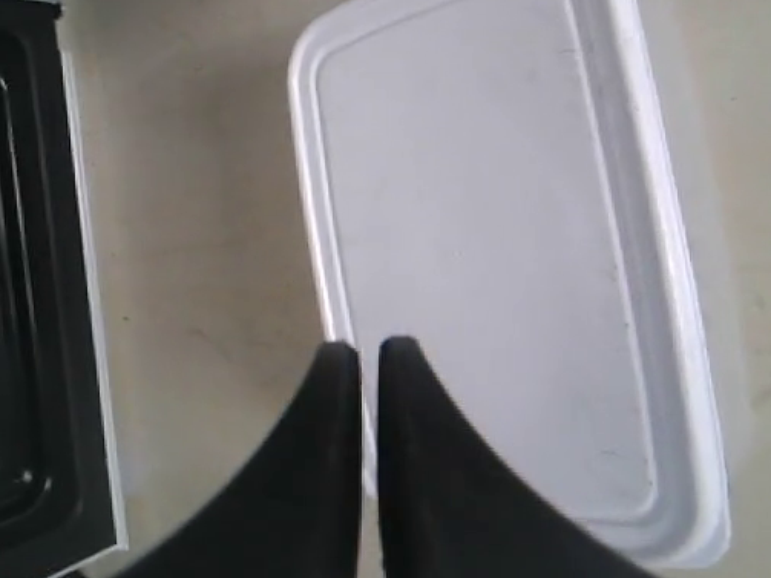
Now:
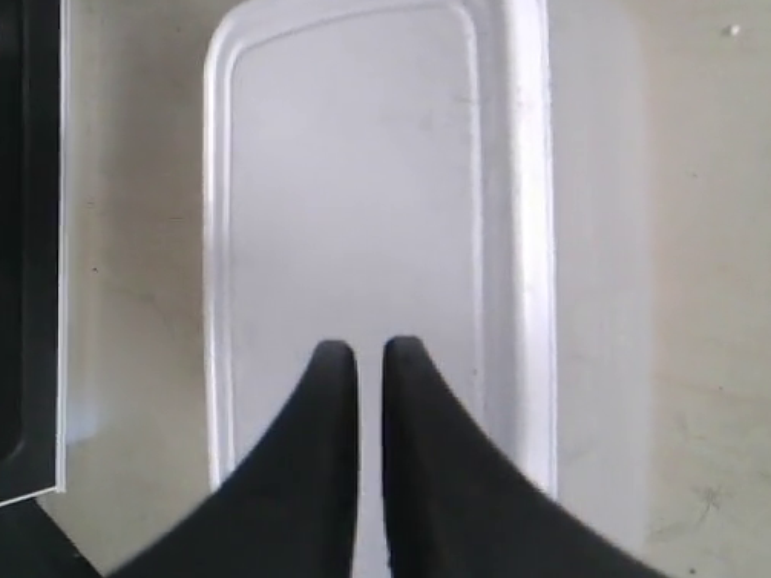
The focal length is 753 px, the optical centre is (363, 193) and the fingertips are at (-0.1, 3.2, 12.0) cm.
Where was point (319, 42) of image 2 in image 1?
[409, 33]
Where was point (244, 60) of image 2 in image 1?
[328, 64]
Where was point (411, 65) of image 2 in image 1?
[509, 33]
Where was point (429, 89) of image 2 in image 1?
[531, 49]
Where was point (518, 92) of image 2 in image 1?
[622, 32]
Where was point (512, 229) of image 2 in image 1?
[635, 141]
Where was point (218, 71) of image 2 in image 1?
[302, 78]
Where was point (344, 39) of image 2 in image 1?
[435, 25]
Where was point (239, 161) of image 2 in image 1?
[335, 155]
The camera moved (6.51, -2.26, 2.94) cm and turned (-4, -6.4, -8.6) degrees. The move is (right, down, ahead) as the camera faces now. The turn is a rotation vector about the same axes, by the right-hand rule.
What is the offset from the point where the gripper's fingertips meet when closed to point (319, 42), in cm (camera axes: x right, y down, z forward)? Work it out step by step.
In image 1: (409, 33)
Lens distortion: small
Corrected for the turn = (409, 33) rotated by (4, 6.4, 8.6) degrees = (524, -10)
Disparity in x = 524 - 319 = 205 px
Pixels from centre = 524 - 363 = 161 px
Depth = (focal length * move right - pixels from centre * move ahead) / disparity = (753 * 6.51 - 161 * 2.94) / 205 = (4902.03 - 473.34) / 205 = 4428.69 / 205 = 21.6 cm
Right of the camera = (x - centre x) * depth / focal length = (319 - 363) * 21.6 / 753 = -1.3 cm
Down from the camera = (y - centre y) * depth / focal length = (42 - 193) * 21.6 / 753 = -4.3 cm
From the fingertips = (right, down, depth) - fingertips = (-1.3, -4.3, 21.6) - (-0.1, 3.2, 12.0) = (-1.2, -7.5, 9.6) cm
Is that point where the fingertips would close? no
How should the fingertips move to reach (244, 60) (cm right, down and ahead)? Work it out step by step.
In image 1: (328, 64)
Lens distortion: small
Corrected for the turn = (328, 64) rotated by (4, 6.4, 8.6) degrees = (436, 11)
Disparity in x = 436 - 244 = 192 px
Pixels from centre = 436 - 363 = 73 px
Depth = (focal length * move right - pixels from centre * move ahead) / disparity = (753 * 6.51 - 73 * 2.94) / 192 = (4902.03 - 214.62) / 192 = 4687.41 / 192 = 24.4 cm
Right of the camera = (x - centre x) * depth / focal length = (244 - 363) * 24.4 / 753 = -3.9 cm
Down from the camera = (y - centre y) * depth / focal length = (60 - 193) * 24.4 / 753 = -4.3 cm
From the fingertips = (right, down, depth) - fingertips = (-3.9, -4.3, 24.4) - (-0.1, 3.2, 12.0) = (-3.8, -7.5, 12.4) cm
Is that point where the fingertips would close? no
